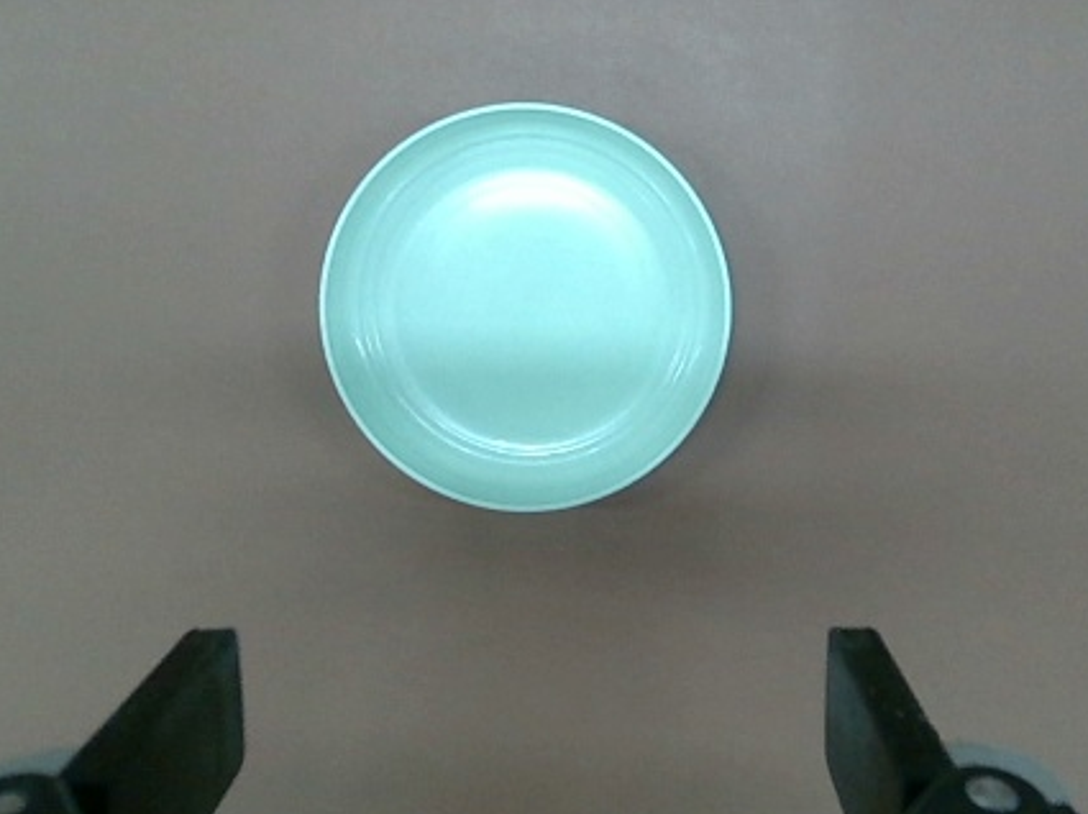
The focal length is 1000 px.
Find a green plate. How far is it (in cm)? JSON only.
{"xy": [526, 308], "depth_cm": 49.8}
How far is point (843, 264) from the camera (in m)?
0.50
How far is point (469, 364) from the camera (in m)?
0.50
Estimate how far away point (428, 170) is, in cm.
48.5
